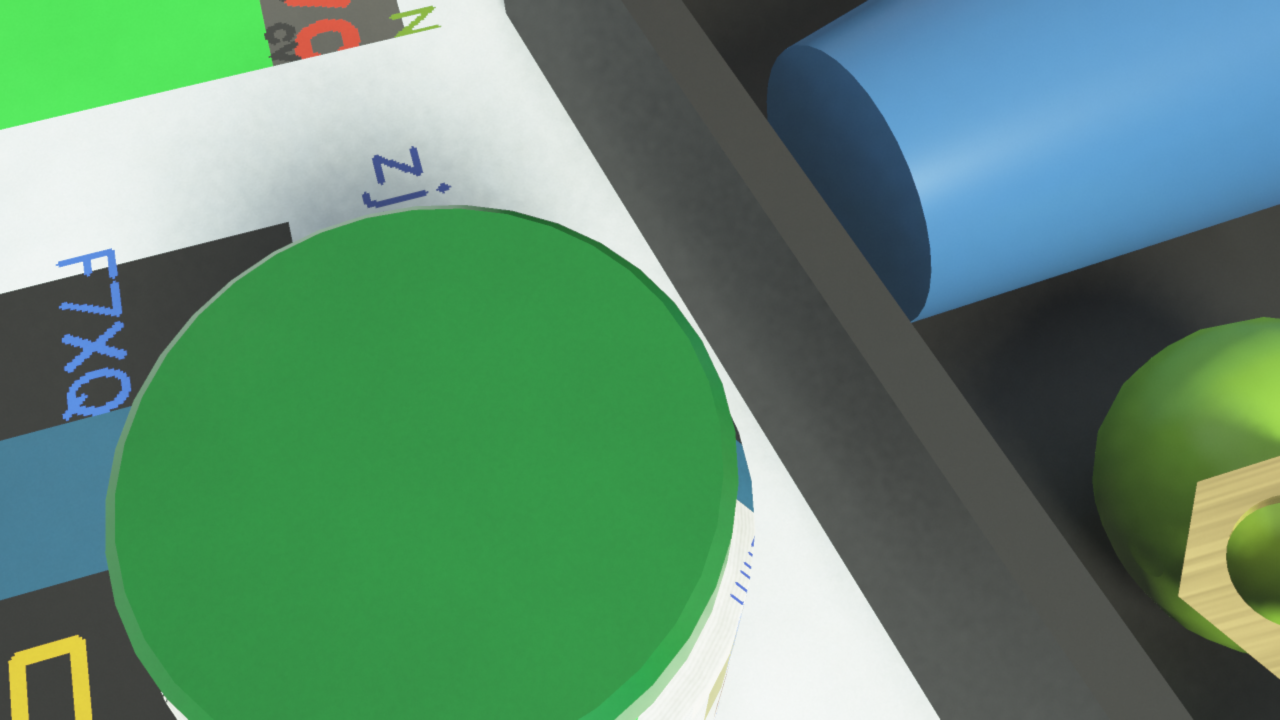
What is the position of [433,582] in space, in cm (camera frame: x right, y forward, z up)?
(-2.4, 14.0, -2.6)

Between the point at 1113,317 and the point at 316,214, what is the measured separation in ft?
0.656

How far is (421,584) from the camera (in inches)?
5.49

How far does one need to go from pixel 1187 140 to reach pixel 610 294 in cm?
13.3

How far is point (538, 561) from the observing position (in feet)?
0.461

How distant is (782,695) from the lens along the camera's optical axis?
246 mm

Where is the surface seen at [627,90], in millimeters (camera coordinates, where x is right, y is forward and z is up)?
(-3, 257, 59)

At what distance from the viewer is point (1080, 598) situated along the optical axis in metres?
0.179

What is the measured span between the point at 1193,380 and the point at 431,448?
0.473 feet

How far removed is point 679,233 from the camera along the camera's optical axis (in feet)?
0.877

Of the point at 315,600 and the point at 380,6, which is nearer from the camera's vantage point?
the point at 315,600

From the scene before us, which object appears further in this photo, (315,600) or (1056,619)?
(1056,619)

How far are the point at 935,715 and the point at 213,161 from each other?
0.738ft

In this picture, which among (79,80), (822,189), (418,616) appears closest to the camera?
(418,616)

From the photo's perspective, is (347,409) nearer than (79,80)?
Yes

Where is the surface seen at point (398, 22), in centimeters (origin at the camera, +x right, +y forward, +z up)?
(-6.8, 33.2, 9.5)

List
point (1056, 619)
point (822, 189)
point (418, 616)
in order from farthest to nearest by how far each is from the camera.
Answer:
point (822, 189) > point (1056, 619) > point (418, 616)

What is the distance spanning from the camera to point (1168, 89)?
221 millimetres

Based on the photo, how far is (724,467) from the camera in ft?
0.479

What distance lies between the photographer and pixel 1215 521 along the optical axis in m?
0.187

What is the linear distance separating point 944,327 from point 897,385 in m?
0.093

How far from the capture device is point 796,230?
8.26 inches

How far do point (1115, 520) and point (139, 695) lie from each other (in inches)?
7.97
